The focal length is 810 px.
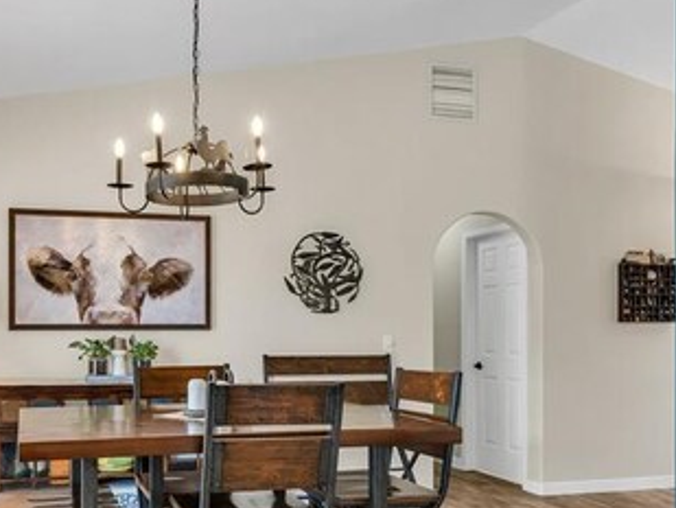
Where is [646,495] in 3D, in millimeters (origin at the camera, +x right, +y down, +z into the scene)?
(2196, 1746, 5966)

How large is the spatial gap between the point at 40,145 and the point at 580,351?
13.3 ft

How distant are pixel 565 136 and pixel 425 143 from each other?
114 centimetres

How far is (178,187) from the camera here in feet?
9.59

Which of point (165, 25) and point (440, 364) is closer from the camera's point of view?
point (165, 25)

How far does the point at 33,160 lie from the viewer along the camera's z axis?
4.81m

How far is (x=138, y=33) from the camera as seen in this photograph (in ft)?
13.6

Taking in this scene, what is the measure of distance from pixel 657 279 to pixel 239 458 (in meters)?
4.88

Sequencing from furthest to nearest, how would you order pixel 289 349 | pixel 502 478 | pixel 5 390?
pixel 502 478
pixel 289 349
pixel 5 390

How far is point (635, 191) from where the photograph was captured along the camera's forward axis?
6464 millimetres

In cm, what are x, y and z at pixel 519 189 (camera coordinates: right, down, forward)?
(129, -45, 609)

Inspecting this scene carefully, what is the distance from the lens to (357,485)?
3175mm

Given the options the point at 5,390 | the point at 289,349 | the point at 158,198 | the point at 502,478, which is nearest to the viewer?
the point at 158,198

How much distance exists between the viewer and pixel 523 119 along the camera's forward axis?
241 inches

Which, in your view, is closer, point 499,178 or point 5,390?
point 5,390

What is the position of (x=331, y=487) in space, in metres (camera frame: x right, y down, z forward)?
(-0.02, 0.74, 2.52)

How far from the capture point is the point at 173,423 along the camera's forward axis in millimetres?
2716

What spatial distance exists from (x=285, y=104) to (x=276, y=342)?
1.57 m

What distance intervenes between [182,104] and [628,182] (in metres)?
3.43

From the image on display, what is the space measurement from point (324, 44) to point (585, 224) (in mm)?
2438

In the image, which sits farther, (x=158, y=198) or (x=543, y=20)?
(x=543, y=20)

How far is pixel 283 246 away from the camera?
17.6ft

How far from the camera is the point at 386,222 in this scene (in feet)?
18.6
